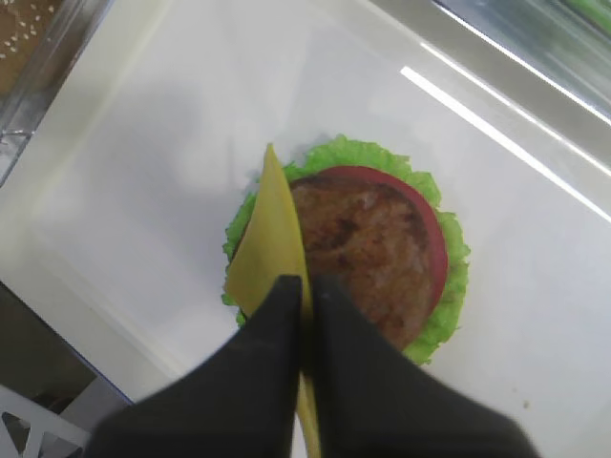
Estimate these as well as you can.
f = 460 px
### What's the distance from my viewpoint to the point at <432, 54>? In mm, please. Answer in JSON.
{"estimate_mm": 235}

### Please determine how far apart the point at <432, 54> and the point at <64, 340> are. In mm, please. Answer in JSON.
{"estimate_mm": 249}

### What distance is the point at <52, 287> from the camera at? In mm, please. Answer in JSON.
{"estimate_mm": 278}

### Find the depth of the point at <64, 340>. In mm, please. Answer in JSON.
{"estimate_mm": 261}

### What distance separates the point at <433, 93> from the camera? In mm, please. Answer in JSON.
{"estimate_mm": 235}

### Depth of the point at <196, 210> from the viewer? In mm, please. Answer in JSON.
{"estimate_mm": 265}

